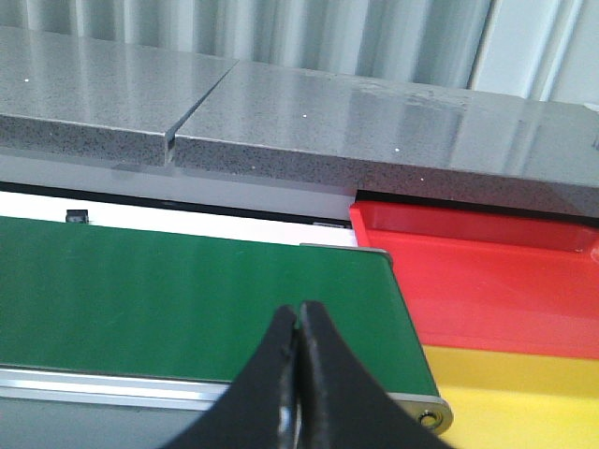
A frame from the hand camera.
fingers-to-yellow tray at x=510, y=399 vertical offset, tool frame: down 0.180 m
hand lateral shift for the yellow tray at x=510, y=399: right 0.154 m
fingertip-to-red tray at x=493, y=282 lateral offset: right 0.204 m
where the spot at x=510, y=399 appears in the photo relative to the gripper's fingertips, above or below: below
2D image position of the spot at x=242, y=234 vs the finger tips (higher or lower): higher
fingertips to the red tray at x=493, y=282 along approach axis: 0.340 m
